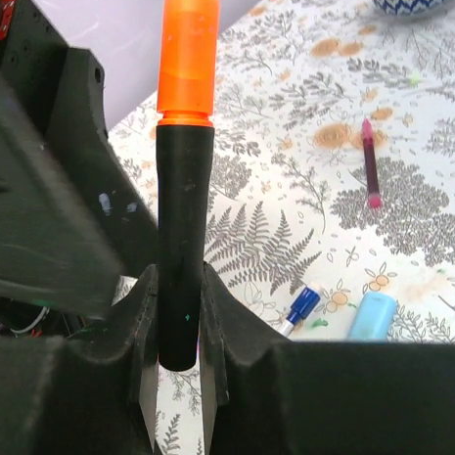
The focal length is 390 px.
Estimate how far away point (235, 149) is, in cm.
49.7
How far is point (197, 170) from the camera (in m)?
0.106
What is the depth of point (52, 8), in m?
0.598
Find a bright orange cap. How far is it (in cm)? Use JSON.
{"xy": [191, 7], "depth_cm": 9.8}
